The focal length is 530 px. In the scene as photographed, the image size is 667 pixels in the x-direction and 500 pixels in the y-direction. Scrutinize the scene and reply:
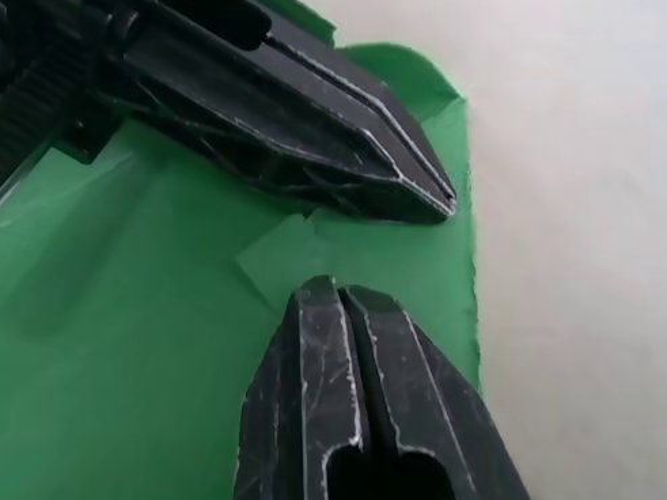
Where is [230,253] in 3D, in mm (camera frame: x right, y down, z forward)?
(-22, 1, 112)

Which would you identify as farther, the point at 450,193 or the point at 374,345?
the point at 450,193

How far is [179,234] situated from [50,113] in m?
0.04

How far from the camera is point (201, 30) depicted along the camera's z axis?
9.4 centimetres

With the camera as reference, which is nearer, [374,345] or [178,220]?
[374,345]

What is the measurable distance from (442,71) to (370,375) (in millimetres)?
100

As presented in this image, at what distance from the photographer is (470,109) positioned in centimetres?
13.3

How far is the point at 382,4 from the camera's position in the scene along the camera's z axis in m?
0.16

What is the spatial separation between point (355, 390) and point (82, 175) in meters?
0.09

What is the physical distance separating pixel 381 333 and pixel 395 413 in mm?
14

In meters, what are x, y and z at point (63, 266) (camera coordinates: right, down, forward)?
(-0.059, 0.004, 0.113)

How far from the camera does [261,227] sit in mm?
115

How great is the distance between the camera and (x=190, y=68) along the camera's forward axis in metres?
0.09

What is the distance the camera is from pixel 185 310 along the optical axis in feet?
0.35

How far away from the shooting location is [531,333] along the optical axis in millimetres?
104

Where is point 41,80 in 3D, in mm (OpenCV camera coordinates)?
(-55, -32, 95)

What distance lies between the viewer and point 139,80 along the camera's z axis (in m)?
0.09

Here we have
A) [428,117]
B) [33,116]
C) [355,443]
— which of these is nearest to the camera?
[355,443]

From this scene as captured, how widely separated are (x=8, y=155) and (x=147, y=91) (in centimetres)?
2.8

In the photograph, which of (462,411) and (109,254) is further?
(109,254)

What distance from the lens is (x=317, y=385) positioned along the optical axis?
65 mm

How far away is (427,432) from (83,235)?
0.294 ft

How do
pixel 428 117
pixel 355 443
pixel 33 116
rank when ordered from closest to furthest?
pixel 355 443, pixel 33 116, pixel 428 117
